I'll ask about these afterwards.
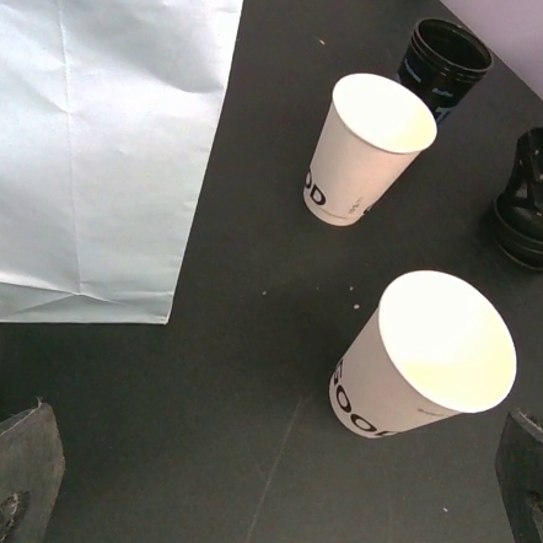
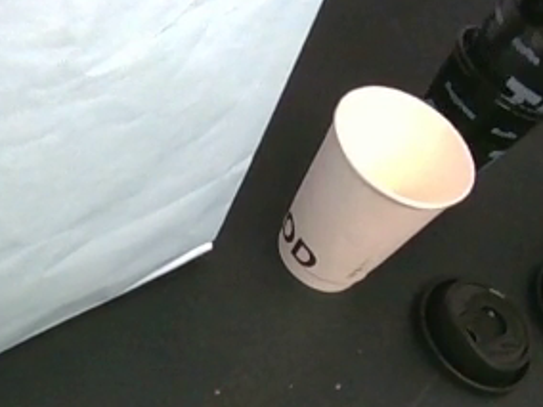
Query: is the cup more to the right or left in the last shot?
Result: Right
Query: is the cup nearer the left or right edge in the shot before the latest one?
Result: Right
